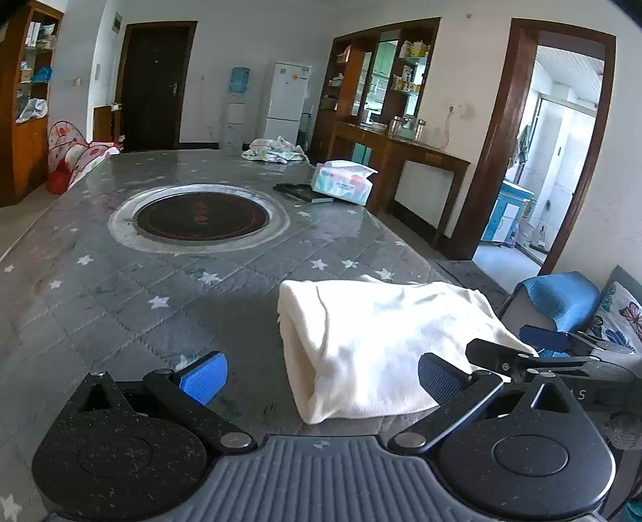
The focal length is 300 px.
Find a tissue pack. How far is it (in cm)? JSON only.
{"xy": [342, 180], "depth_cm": 59.7}
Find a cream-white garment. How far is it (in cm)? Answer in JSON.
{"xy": [355, 339], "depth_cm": 24.0}
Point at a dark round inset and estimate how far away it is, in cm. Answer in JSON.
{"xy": [195, 216], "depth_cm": 45.3}
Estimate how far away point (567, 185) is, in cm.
275.1
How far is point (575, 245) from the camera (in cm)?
122.9
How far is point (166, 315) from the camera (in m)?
0.254
